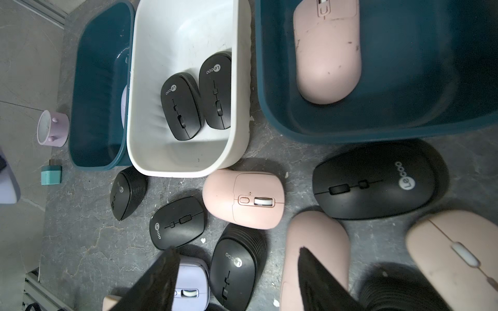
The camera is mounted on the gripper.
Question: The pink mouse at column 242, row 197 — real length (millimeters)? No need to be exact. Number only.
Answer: 99

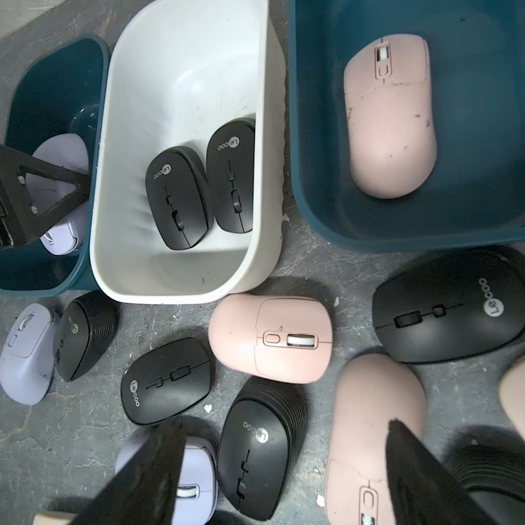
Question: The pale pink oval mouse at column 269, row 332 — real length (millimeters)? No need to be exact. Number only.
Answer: 99

